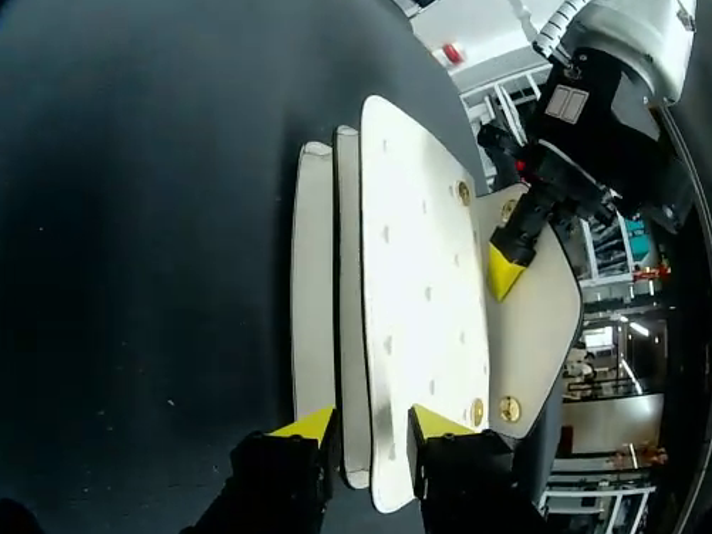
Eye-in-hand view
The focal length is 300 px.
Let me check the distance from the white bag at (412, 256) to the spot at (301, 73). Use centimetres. 17.0 cm
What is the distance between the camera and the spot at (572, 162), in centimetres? 13.0 cm
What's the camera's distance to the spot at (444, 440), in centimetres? 7.5 cm
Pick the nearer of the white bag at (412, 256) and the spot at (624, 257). the white bag at (412, 256)
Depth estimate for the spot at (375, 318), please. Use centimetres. 11.3 cm
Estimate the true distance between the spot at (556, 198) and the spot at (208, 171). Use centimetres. 19.9 cm
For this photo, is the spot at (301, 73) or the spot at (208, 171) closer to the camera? the spot at (208, 171)
